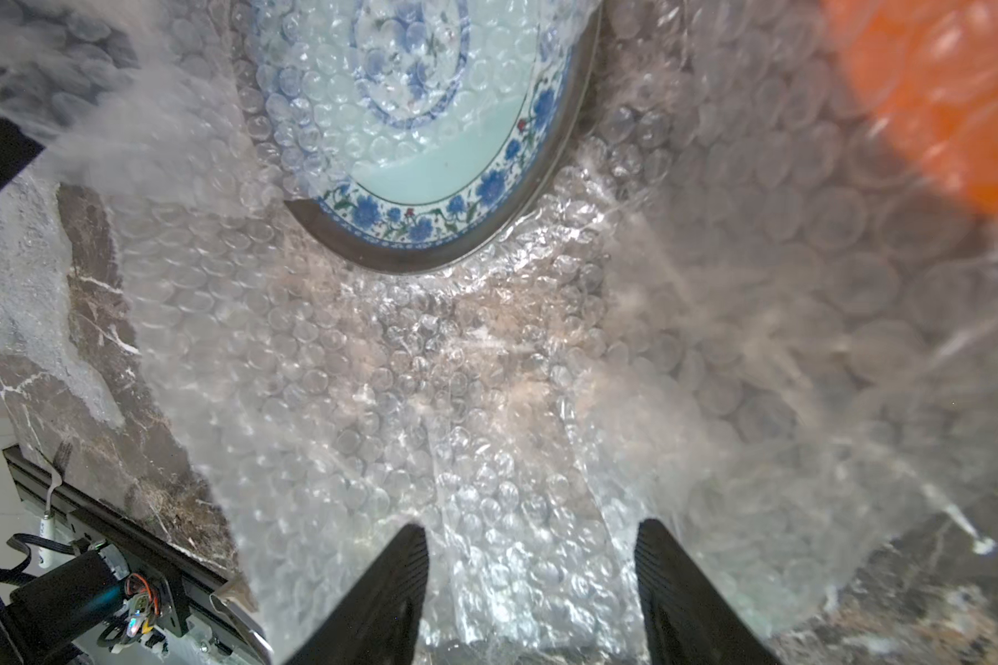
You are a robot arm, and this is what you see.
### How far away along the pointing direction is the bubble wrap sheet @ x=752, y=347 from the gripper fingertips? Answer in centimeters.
4.0 centimeters

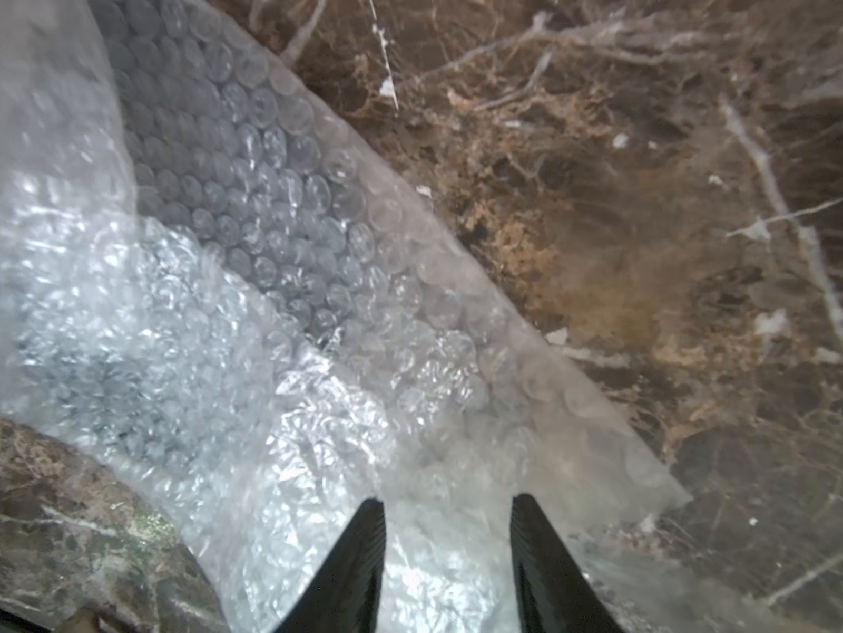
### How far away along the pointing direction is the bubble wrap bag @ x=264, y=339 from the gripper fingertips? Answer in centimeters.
4.6 centimeters

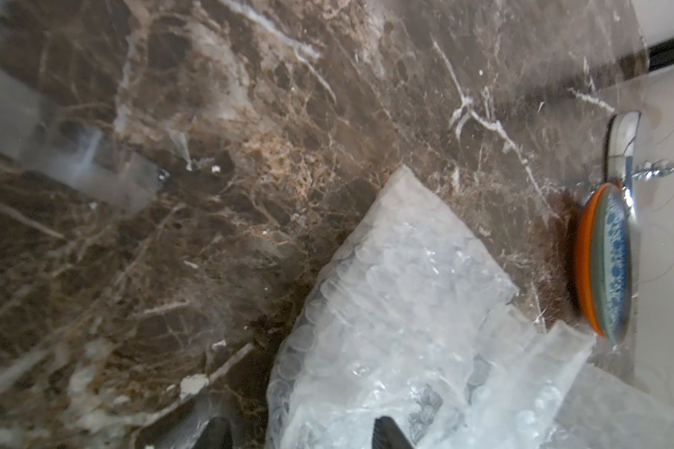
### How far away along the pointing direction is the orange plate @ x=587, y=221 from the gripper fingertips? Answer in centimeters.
21.0 centimeters

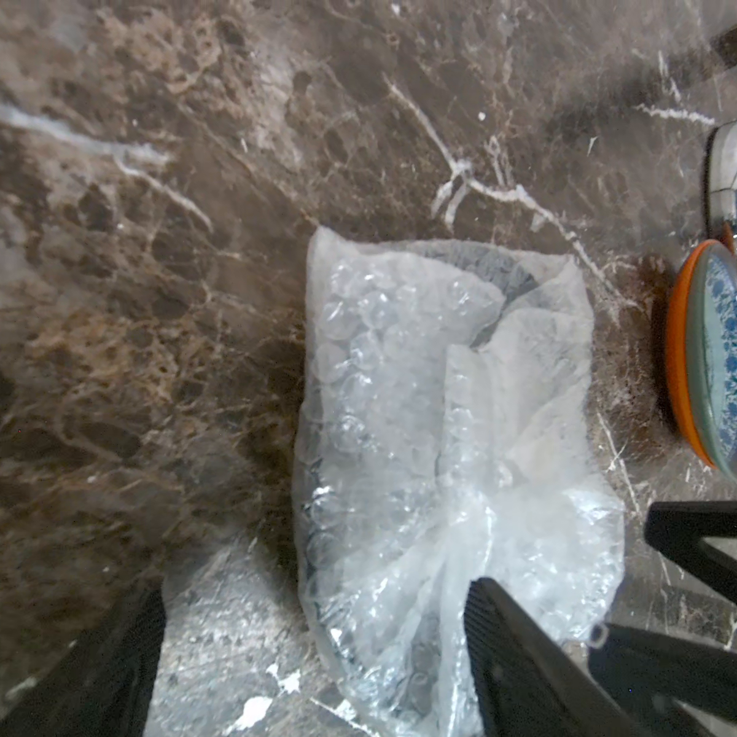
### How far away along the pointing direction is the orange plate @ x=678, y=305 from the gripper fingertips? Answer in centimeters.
18.5 centimeters

